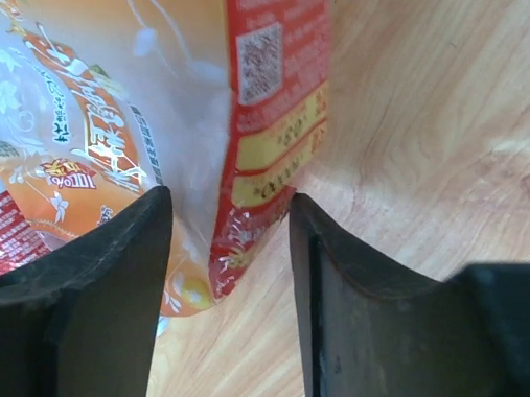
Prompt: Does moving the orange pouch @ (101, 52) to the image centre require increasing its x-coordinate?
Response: yes

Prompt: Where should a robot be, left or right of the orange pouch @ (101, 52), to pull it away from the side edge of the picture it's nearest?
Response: right

